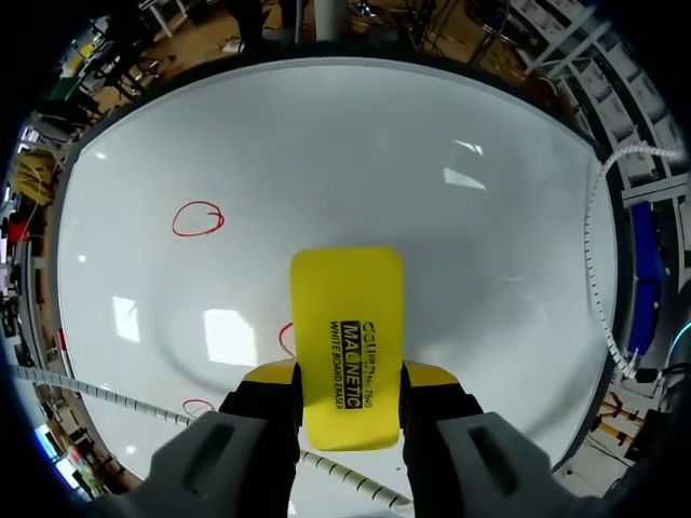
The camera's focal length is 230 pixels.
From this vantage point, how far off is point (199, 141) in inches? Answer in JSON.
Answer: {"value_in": 5.4}
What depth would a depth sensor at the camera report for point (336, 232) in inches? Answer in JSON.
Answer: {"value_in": 5.5}
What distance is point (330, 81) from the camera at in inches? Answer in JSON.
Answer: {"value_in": 5.6}
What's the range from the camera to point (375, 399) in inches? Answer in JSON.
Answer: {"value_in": 3.4}
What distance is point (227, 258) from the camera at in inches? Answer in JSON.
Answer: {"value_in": 5.4}
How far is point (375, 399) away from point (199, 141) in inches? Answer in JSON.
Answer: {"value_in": 8.5}
